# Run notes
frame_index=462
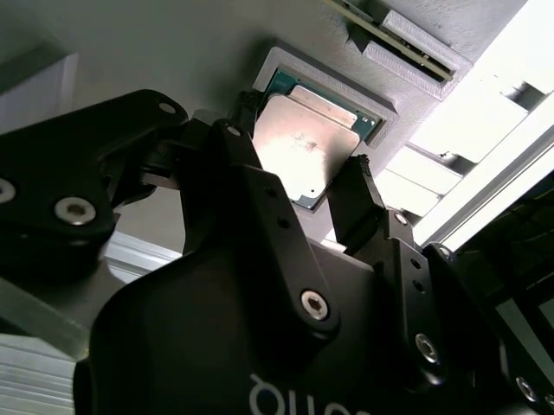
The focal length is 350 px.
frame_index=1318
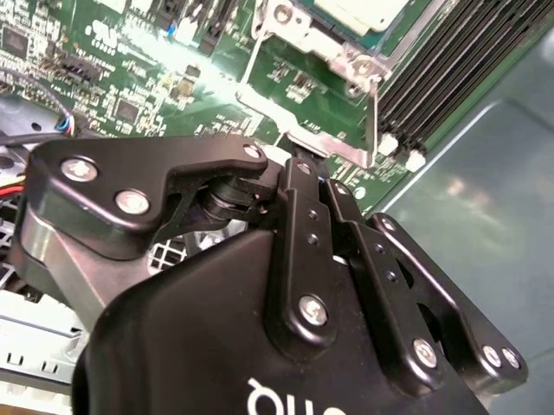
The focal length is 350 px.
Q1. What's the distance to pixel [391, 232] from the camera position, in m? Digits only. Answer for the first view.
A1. 0.115

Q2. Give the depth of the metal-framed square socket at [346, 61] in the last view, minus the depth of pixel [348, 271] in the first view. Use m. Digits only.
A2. 0.077

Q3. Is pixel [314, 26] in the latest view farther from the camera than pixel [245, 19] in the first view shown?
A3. yes

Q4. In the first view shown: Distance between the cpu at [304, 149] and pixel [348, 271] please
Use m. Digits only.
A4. 0.072

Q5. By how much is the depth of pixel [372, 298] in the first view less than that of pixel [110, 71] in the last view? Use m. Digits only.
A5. 0.090

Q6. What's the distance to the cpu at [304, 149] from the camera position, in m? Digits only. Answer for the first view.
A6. 0.151

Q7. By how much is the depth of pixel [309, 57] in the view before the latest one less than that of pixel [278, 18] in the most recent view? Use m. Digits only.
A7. 0.026

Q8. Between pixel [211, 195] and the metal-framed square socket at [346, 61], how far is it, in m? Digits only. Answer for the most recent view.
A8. 0.105

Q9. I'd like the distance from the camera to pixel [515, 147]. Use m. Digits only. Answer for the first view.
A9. 0.165

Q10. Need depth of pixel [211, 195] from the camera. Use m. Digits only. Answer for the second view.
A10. 0.114

